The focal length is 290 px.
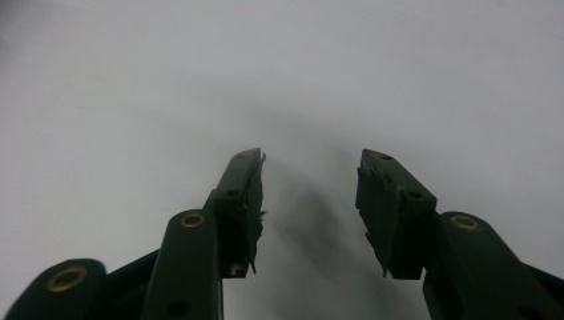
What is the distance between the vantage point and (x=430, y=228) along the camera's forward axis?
7.2cm

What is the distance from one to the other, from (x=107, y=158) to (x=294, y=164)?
8.9cm

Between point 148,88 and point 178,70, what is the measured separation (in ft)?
0.06

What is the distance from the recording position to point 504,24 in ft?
0.56

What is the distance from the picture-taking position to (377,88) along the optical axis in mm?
150

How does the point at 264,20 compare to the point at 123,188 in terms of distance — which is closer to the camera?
the point at 123,188

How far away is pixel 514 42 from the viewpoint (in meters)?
0.16

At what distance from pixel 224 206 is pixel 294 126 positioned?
78mm

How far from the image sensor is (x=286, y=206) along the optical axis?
0.12 m

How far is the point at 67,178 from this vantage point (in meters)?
0.13

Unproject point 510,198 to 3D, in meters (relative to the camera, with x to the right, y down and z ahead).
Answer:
(0.100, 0.017, 0.126)

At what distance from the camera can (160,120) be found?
0.472ft

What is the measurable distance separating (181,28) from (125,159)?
0.275ft

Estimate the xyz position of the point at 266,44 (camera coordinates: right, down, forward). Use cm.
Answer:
(-0.8, -6.5, 16.3)

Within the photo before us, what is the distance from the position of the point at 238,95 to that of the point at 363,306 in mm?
111

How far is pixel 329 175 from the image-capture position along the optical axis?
5.14 inches

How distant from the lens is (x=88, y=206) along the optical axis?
0.13 meters

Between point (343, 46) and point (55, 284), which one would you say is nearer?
point (55, 284)

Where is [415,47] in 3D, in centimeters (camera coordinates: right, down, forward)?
(7.5, -6.3, 16.2)

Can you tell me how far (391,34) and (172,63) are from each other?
0.410 ft

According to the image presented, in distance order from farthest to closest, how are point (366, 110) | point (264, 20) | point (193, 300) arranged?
point (264, 20) → point (366, 110) → point (193, 300)

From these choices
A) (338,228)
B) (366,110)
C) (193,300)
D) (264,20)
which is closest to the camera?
(193,300)

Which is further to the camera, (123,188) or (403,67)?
(403,67)
